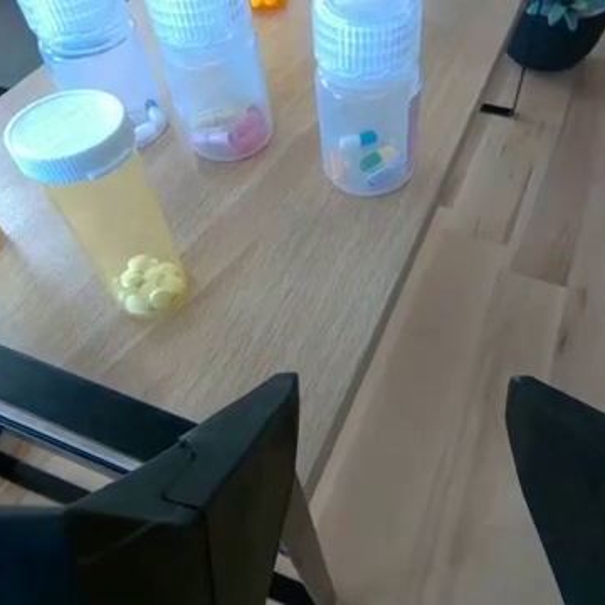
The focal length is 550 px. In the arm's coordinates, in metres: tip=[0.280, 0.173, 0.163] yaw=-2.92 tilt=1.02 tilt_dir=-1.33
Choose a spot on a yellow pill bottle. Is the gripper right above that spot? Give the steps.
Yellow pill bottle: pixel (69, 133)
Spot straight below the gripper: (400, 588)
Error right in the image ~ -0.074 m
Error up in the image ~ 0.050 m
Image right, in the arm's axes = (cos(yaw), sin(yaw)) = (cos(-2.92), sin(-2.92)) = (-0.976, -0.220)
Image up, in the arm's axes = (-sin(yaw), cos(yaw)) = (0.220, -0.976)
Move = error right * image right + error up * image up = -0.074 * (-0.976, -0.220) + 0.050 * (0.220, -0.976) = (0.083, -0.033) m
Target = tip + move = (0.280, 0.173) + (0.083, -0.033) = (0.363, 0.140) m
Distance to move = sqrt(0.083**2 + (-0.033)**2) = 0.089 m
Lined up (within 0.02 m)? 0.089 >= 0.02, so no
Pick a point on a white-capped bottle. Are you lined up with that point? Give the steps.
White-capped bottle: pixel (209, 41)
Spot straight below the gripper: (400, 588)
Error right in the image ~ -0.058 m
Error up in the image ~ 0.117 m
Image right, in the arm's axes = (cos(yaw), sin(yaw)) = (cos(-2.92), sin(-2.92)) = (-0.976, -0.220)
Image up, in the arm's axes = (-sin(yaw), cos(yaw)) = (0.220, -0.976)
Move = error right * image right + error up * image up = -0.058 * (-0.976, -0.220) + 0.117 * (0.220, -0.976) = (0.082, -0.101) m
Target = tip + move = (0.280, 0.173) + (0.082, -0.101) = (0.362, 0.072) m
Distance to move = sqrt(0.082**2 + (-0.101)**2) = 0.130 m
Lined up (within 0.02 m)? 0.130 >= 0.02, so no
